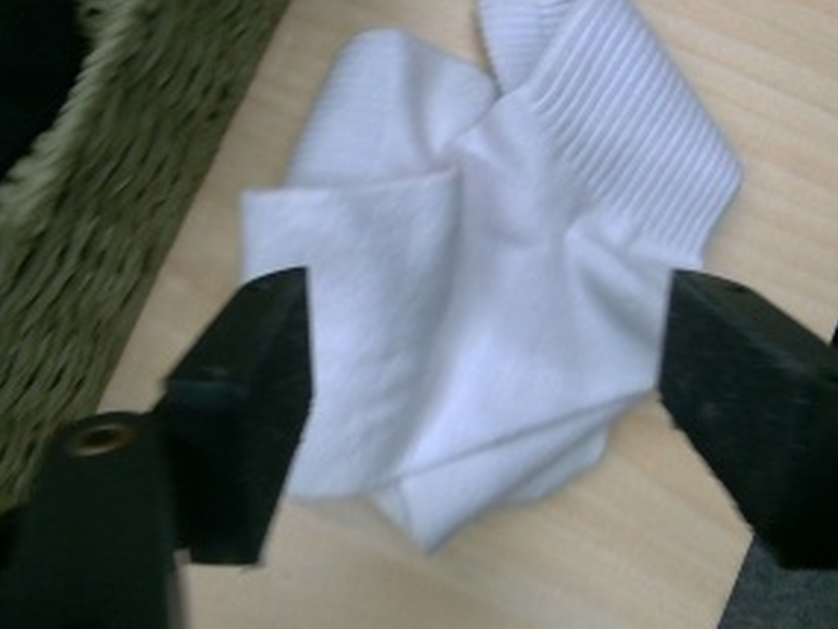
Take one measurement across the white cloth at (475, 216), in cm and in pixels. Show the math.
Physical size ≈ 14.2 cm
Endpoints: (415, 39), (565, 479)
Apparent size = √((565 − 415)² + (479 − 39)²) = 465 px
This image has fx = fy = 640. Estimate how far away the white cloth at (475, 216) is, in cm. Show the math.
Depth = focal length × physical size ÷ apparent size = 640 × 14.2 ÷ 465 = 19.5 cm
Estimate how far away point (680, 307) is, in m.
0.093
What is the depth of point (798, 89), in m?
0.197
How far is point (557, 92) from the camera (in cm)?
20.0
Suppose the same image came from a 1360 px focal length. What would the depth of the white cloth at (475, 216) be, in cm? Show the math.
Depth = focal length × physical size ÷ apparent size = 1360 × 14.2 ÷ 465 = 41.5 cm
